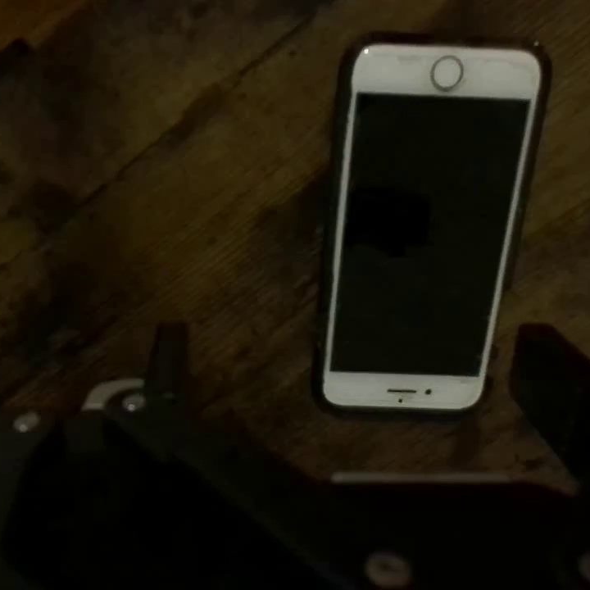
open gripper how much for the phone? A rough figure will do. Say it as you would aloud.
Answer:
seven centimetres
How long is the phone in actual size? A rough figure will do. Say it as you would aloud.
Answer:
fourteen centimetres
